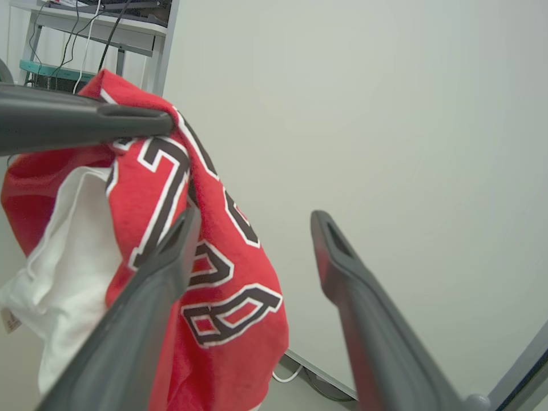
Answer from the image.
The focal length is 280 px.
Compute the depth of pixel column 13, row 373 in camera coordinates.
about 20.8 inches

how far apart pixel column 501, row 266 and the jersey at column 231, row 285
about 22.8 inches

At what distance from the camera does the jersey at column 231, row 285 appear?
about 5.2 inches

Now find how far pixel column 206, row 63 is from pixel column 423, row 122.
about 20.2 inches

Which is further off, pixel column 464, row 118 or pixel column 268, row 197?
pixel column 268, row 197

What is the true 3D distance from pixel column 4, row 111 to pixel column 268, row 197?
about 23.9 inches

Tell me how far into the scene pixel column 206, row 63 sits, measured from the camera.
about 27.0 inches

Which is nearest the camera out of pixel column 423, row 122 and pixel column 4, row 111?
pixel column 4, row 111

